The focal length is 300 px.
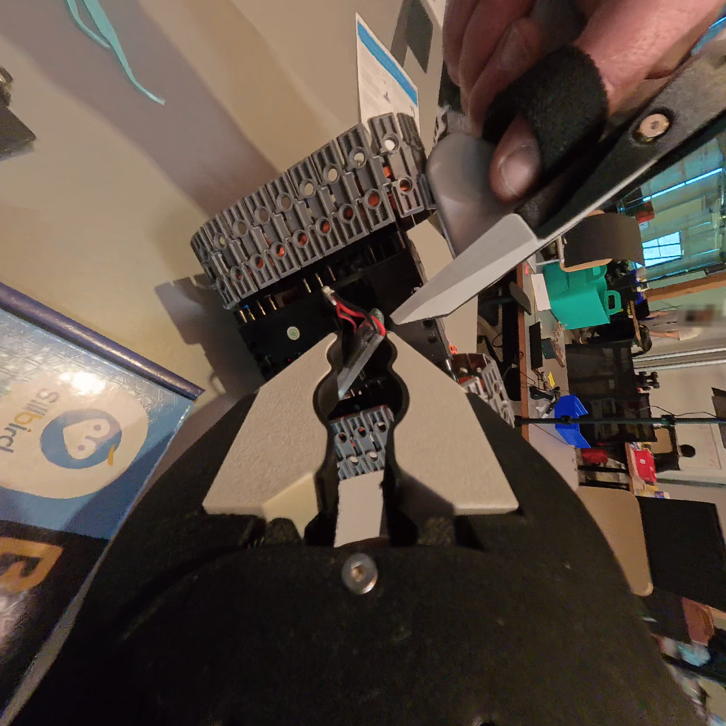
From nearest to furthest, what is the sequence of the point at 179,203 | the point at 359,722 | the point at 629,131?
the point at 359,722
the point at 629,131
the point at 179,203

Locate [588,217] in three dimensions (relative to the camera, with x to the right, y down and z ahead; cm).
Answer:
(126.1, -80.9, 170.0)

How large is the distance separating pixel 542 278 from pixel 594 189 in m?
2.05

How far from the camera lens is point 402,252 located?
5.46 inches

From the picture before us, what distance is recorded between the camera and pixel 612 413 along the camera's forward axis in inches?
115.76

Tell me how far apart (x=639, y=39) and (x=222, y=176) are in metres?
0.24

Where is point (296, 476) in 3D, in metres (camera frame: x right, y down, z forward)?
(-0.015, 0.026, 0.069)

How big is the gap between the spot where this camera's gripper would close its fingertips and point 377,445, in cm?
6.1

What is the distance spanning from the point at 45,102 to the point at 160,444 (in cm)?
20.0

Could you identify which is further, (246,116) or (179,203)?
(246,116)

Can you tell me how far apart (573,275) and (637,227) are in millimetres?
368

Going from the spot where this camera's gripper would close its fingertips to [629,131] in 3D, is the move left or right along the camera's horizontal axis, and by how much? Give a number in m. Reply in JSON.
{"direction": "right", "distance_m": 0.077}

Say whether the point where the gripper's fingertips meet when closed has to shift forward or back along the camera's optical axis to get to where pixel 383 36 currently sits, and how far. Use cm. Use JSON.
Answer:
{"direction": "forward", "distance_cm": 55.3}

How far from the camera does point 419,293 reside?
13.2cm

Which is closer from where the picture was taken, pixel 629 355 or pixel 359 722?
pixel 359 722

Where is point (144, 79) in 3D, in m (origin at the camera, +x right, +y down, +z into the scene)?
(-0.146, -0.189, 0.203)

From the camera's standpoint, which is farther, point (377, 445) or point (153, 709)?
point (377, 445)

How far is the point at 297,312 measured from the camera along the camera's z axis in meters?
0.16

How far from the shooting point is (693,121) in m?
0.08

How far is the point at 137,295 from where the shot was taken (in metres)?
0.18

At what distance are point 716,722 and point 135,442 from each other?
16.380 ft

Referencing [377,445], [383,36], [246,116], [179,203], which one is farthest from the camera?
[383,36]

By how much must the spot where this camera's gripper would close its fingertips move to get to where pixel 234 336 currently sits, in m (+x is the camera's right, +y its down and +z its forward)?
(-0.094, -0.004, 0.068)

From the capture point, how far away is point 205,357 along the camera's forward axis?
8.03 inches

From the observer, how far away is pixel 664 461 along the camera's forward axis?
12.861 feet

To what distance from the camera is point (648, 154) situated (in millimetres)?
89

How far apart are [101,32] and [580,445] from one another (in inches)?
86.67
